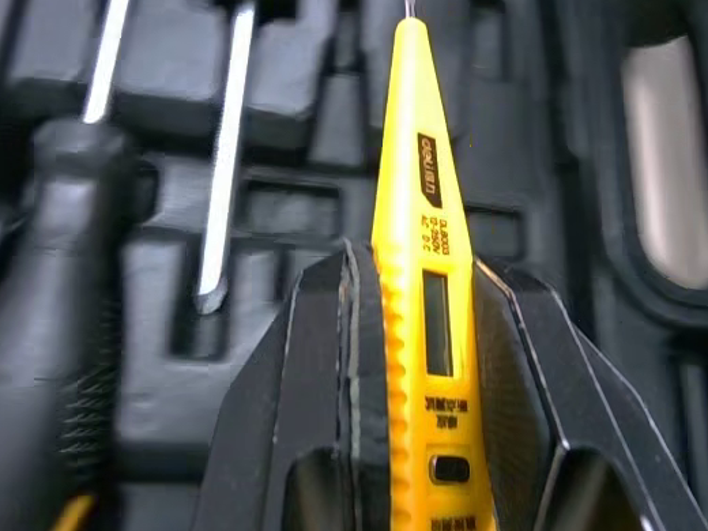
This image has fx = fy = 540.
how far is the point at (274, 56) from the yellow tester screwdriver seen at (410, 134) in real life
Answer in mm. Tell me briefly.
Just about 49 mm.
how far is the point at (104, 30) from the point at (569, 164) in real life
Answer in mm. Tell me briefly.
Just about 117 mm.
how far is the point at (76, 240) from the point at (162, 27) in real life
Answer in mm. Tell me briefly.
Just about 55 mm.
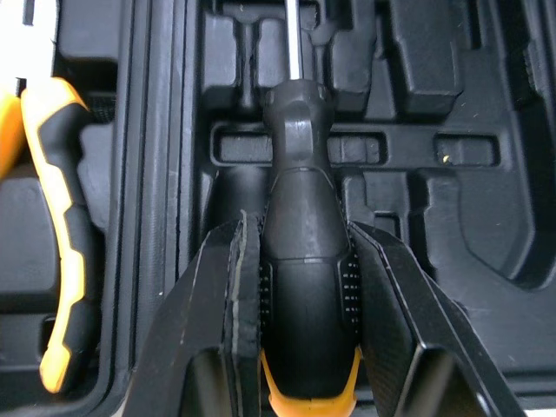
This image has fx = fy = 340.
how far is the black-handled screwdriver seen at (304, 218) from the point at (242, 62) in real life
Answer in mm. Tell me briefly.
Just about 75 mm.
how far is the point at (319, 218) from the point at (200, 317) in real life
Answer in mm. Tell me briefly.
Just about 36 mm.
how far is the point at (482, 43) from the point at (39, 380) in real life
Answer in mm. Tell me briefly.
Just about 203 mm.
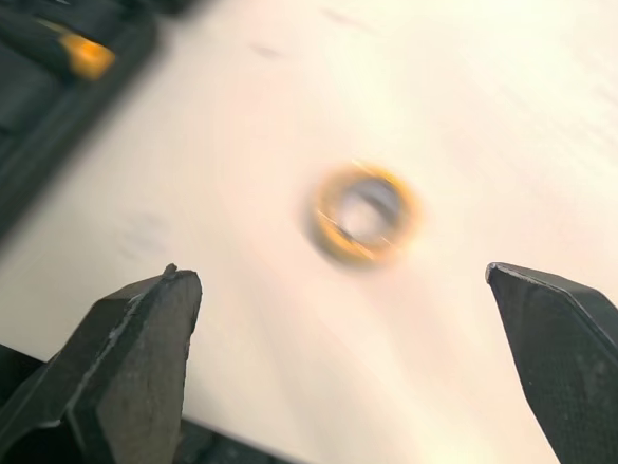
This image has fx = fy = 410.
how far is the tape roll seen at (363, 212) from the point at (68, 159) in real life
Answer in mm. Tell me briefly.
Just about 157 mm.
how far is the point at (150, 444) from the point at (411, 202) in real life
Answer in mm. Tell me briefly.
Just about 171 mm.
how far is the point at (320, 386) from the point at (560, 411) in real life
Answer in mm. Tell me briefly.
Just about 123 mm.
